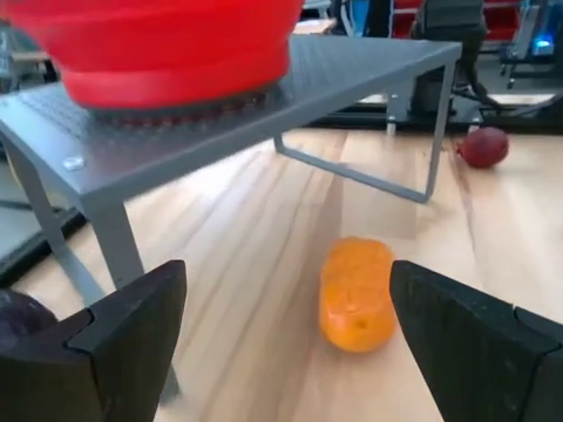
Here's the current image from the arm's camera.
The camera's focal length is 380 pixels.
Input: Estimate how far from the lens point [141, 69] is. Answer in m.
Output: 0.180 m.
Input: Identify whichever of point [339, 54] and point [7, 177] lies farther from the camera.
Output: Point [7, 177].
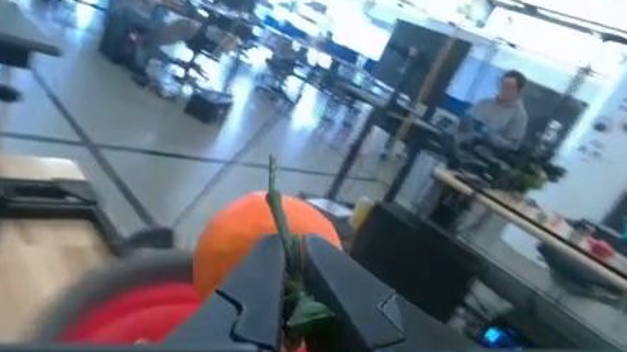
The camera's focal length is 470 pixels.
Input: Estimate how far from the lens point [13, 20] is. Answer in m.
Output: 0.887 m.
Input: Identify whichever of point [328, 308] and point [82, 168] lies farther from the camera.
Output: Point [82, 168].
